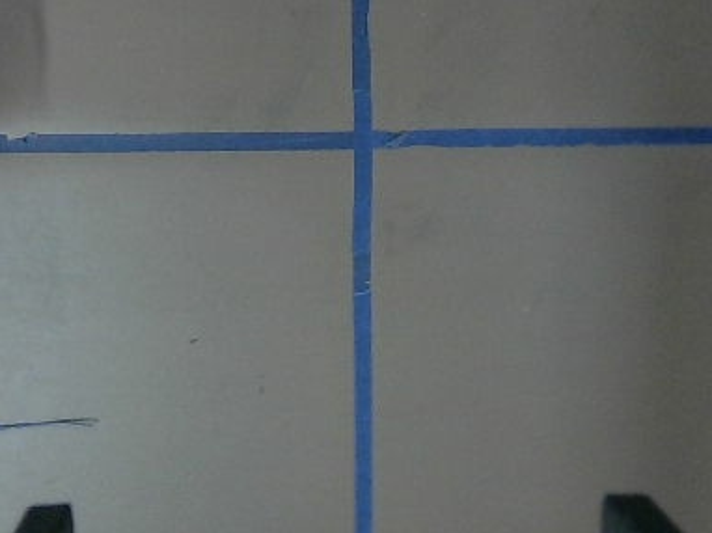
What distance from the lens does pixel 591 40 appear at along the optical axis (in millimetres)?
471

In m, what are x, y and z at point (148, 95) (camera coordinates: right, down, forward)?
(-0.110, -0.090, 0.448)

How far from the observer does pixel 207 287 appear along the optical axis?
47.0 cm

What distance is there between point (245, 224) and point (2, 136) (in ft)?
0.451

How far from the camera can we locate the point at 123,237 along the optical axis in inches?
18.10

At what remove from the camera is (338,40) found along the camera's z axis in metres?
0.455

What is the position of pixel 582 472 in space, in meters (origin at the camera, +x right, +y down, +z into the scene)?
(0.126, 0.115, 0.513)

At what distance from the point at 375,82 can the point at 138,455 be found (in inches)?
9.57

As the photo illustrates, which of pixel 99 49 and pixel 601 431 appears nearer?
pixel 99 49

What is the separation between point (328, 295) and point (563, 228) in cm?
13.3

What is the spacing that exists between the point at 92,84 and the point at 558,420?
0.316 meters

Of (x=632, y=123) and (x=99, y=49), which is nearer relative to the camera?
(x=99, y=49)

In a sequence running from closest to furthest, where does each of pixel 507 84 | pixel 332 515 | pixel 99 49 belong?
pixel 99 49
pixel 507 84
pixel 332 515

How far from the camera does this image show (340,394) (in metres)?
0.489

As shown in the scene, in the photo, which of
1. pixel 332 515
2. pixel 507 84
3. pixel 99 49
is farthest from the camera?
pixel 332 515

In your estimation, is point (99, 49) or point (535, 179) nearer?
point (99, 49)

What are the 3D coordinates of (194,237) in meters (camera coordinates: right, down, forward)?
(-0.087, -0.015, 0.464)

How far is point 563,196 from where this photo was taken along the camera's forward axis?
1.589ft

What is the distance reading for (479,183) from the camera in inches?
18.80

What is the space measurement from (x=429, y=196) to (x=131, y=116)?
0.166m

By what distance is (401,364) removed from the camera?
1.608 feet

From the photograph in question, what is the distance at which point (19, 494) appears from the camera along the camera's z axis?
0.478 meters

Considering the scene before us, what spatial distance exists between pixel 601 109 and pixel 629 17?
50mm
